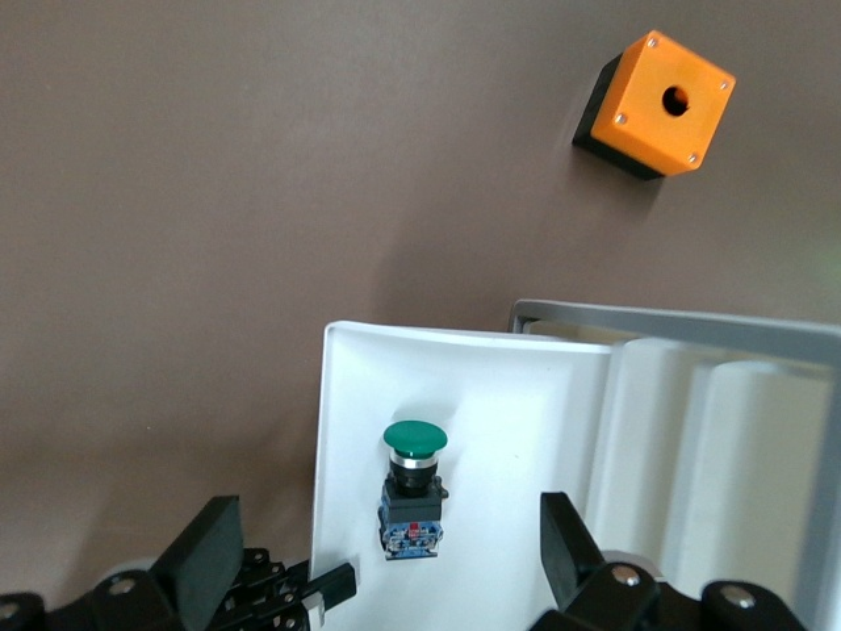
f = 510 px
Distance of the green-capped button @ <413, 489> from the gripper fingertips, in mm? Tell me briefly. Measured from the fingertips, the green-capped button @ <413, 489> is 107 mm away.
